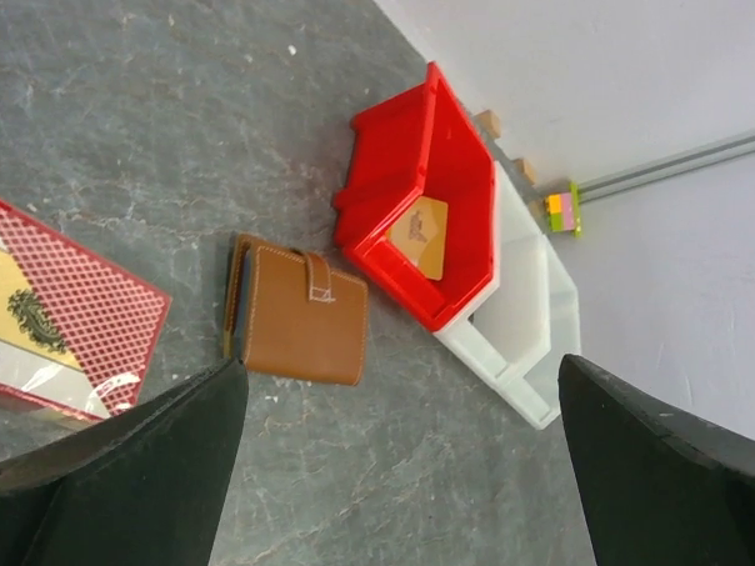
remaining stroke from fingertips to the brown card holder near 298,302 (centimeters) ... 12
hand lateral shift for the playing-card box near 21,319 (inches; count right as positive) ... -5
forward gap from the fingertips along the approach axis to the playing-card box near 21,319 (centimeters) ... 4
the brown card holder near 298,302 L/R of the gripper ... left
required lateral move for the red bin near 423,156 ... right
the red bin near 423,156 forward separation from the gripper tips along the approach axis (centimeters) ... 24
